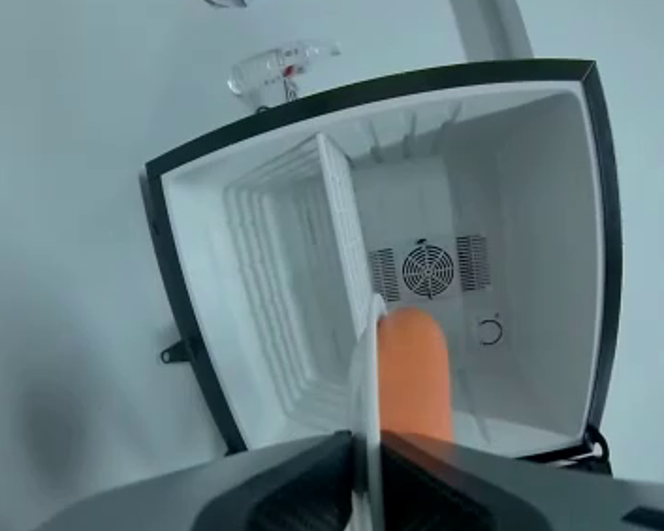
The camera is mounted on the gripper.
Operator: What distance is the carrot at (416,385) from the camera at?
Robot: 12.7 centimetres
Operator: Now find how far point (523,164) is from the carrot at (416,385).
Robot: 30.5 centimetres
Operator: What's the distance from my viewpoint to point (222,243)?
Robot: 35.5 centimetres
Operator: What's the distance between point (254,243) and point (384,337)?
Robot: 32.5 centimetres
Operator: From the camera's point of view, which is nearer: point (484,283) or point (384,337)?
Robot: point (384,337)
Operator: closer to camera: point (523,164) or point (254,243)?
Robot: point (523,164)
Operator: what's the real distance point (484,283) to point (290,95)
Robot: 47.8 centimetres
